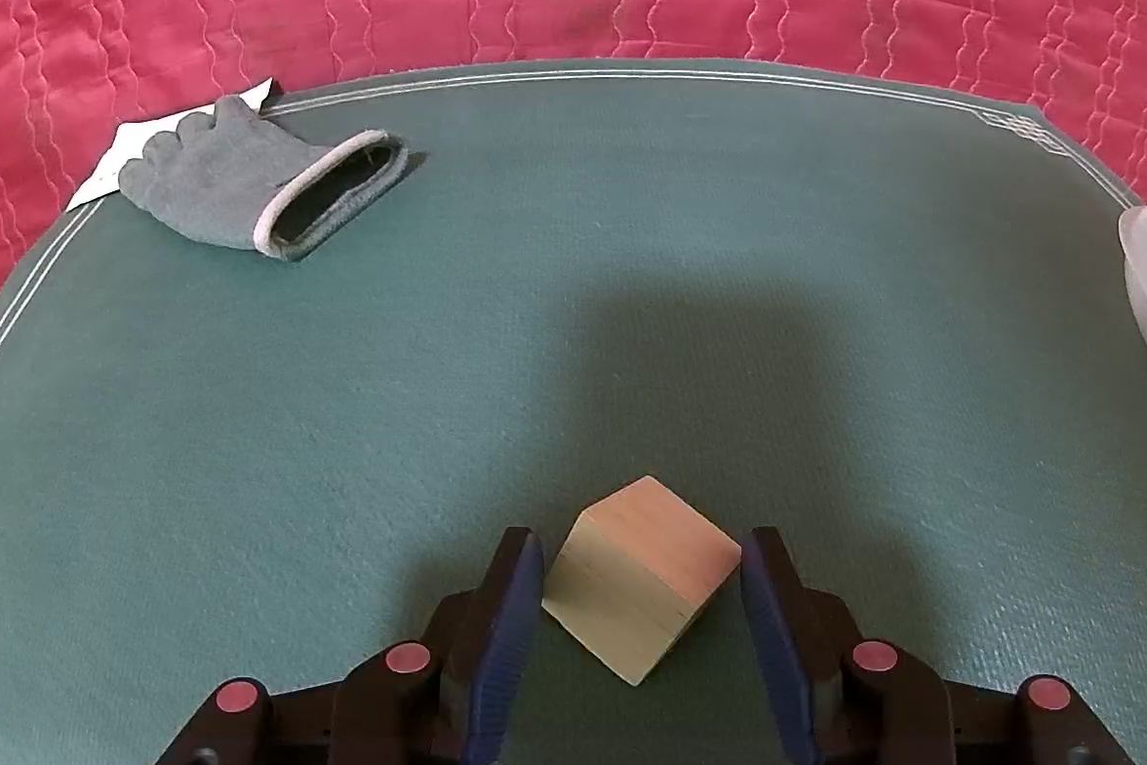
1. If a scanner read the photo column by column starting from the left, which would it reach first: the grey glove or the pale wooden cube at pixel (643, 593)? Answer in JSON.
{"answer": "the grey glove"}
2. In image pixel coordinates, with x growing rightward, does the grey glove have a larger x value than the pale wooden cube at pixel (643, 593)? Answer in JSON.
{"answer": "no"}
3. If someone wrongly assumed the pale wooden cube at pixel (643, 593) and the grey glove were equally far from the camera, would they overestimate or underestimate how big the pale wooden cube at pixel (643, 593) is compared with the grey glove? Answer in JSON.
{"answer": "overestimate"}
